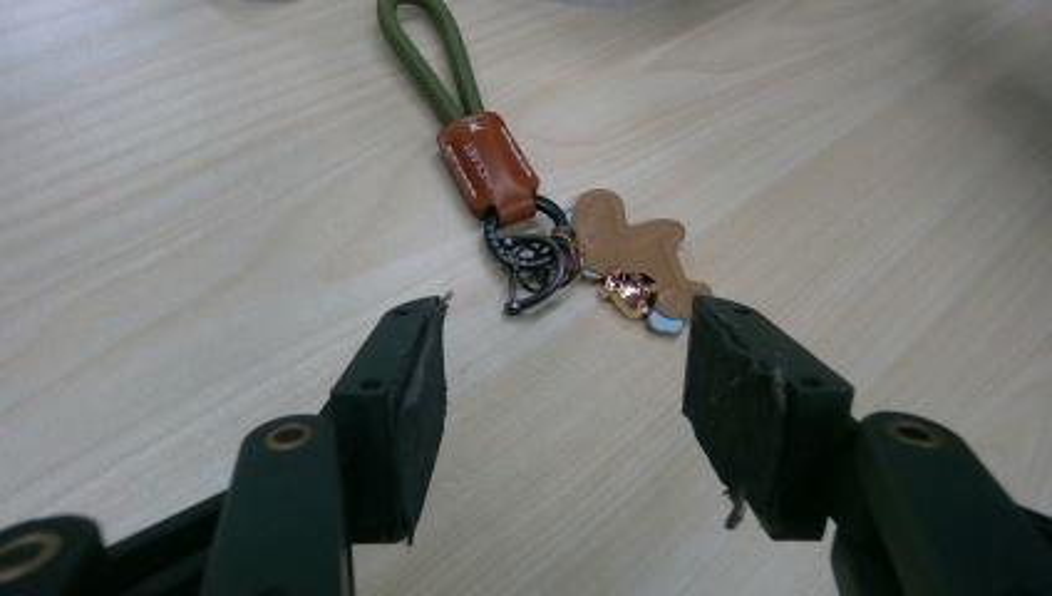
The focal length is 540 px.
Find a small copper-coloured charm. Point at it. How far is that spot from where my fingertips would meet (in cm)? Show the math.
Where the fingertips would meet: at (572, 333), depth: about 11.4 cm
Small copper-coloured charm: at (626, 289), depth: about 17.9 cm
Forward = object depth - fingertip depth = 17.9 - 11.4 = 6.5 cm
Right of the fingertips: about 2.4 cm
Down from the fingertips: about -1.0 cm
Total distance = sqrt(forward^2 + right^2 + down^2) = sqrt(6.5^2 + 2.4^2 + (-1.0)^2) = 7.0 cm
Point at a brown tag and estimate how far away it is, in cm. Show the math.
Pixel: (494, 177)
Edge pixels: (466, 119), (517, 222)
Size in pixels = sqrt((517 - 466)^2 + (222 - 119)^2) = 115 px
Actual size: about 3.9 cm
Depth = focal length * actual size / size in pixels = 540 * 3.9 / 115 = 18.3 cm
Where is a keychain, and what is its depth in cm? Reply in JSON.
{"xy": [596, 249], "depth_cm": 18.3}
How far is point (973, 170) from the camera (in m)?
0.257
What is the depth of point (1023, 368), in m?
0.215
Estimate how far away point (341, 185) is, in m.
0.174
